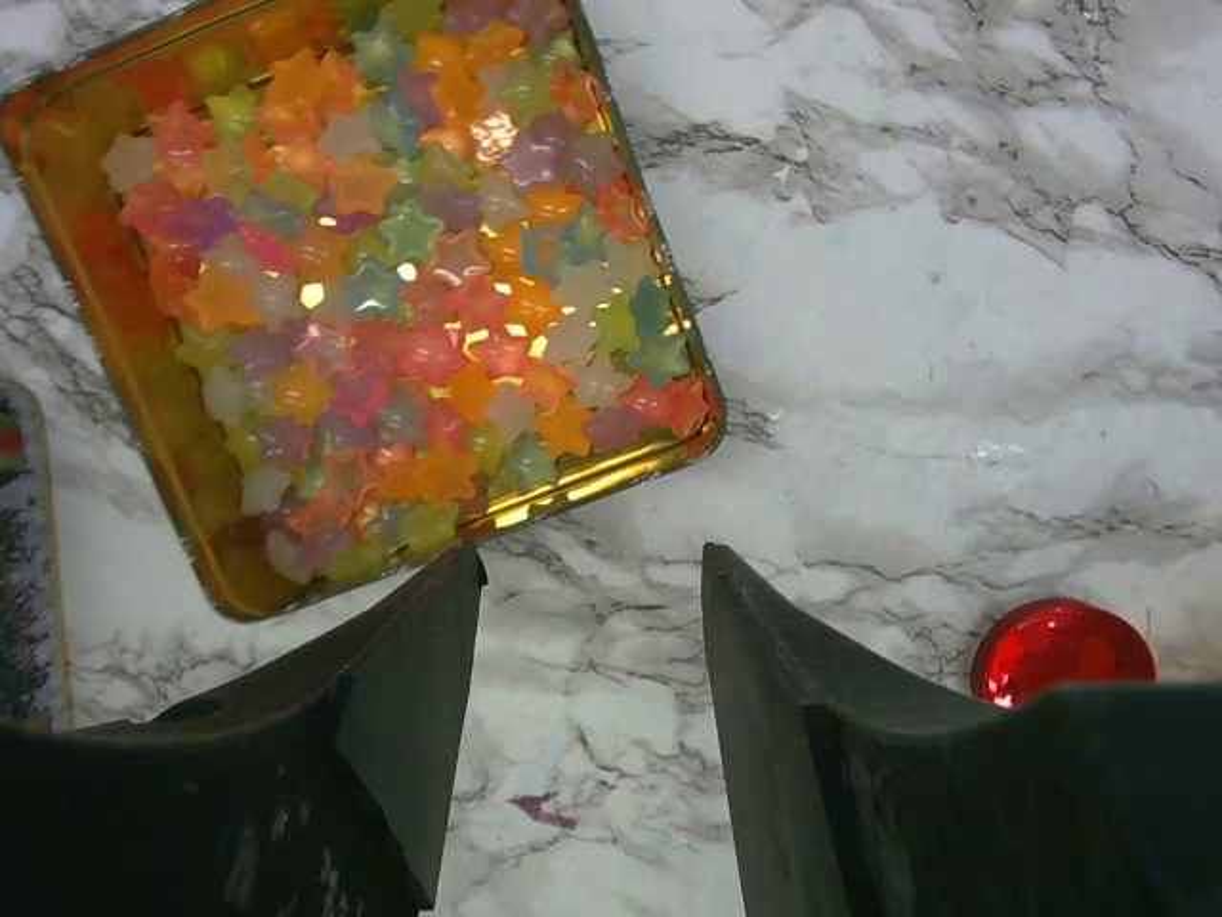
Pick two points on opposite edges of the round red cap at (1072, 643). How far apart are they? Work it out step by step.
Real size ≈ 5.9 cm
Edges: (972, 664), (1137, 631)
Apparent size = √((1137 - 972)² + (664 - 631)²) = 168 px
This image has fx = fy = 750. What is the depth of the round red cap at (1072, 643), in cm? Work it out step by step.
Depth = focal length × real size / apparent size = 750 × 5.9 / 168 = 26.3 cm
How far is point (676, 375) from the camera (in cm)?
25.8
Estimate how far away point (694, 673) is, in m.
0.287
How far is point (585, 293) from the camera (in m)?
0.256
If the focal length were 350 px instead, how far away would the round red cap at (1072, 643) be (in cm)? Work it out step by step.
Depth = focal length × real size / apparent size = 350 × 5.9 / 168 = 12.3 cm
